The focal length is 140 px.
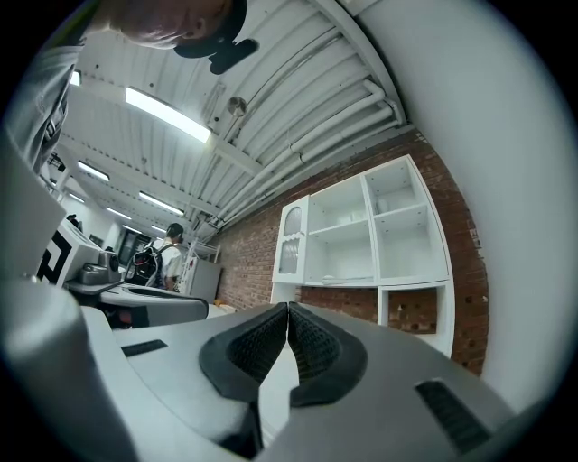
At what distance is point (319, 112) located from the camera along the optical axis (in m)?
1.165

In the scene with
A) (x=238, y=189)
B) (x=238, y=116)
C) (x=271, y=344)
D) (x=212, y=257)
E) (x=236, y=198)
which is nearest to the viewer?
(x=271, y=344)

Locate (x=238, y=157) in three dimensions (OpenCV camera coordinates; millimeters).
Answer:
(-686, -1048, 1679)

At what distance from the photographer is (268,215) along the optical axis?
203.7cm

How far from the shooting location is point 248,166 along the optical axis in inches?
69.50

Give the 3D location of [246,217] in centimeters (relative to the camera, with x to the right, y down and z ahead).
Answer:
(-87.3, -33.7, 271.7)

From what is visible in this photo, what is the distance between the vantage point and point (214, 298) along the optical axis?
2.356 meters

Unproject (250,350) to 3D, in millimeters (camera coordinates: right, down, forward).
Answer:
(-21, 64, 59)

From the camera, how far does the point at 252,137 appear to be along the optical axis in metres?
1.535

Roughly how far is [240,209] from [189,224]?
301.7 centimetres

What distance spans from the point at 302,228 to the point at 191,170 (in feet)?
8.314

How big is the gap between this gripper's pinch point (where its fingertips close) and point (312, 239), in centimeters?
81.4

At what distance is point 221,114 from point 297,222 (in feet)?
5.289

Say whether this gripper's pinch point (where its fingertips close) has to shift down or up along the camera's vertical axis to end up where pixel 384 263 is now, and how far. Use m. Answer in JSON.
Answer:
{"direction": "down", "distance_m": 0.098}

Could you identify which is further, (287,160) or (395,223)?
(287,160)

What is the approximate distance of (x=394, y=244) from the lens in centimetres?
68.9

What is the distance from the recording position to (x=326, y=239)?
925 mm

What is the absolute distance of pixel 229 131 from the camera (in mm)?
1439

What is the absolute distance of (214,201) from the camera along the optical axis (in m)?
3.041

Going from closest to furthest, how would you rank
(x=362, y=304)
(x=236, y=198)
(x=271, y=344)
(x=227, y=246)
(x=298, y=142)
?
1. (x=271, y=344)
2. (x=362, y=304)
3. (x=298, y=142)
4. (x=236, y=198)
5. (x=227, y=246)

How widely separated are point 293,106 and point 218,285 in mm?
3217

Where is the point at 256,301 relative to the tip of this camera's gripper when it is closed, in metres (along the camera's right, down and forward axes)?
(-0.387, 0.773, 1.420)

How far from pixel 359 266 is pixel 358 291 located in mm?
166

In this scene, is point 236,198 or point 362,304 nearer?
point 362,304

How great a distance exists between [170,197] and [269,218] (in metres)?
2.570

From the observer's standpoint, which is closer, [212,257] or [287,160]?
[287,160]

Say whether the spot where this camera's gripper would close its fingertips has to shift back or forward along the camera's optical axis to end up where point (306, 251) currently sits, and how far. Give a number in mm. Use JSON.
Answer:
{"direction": "forward", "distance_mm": 736}
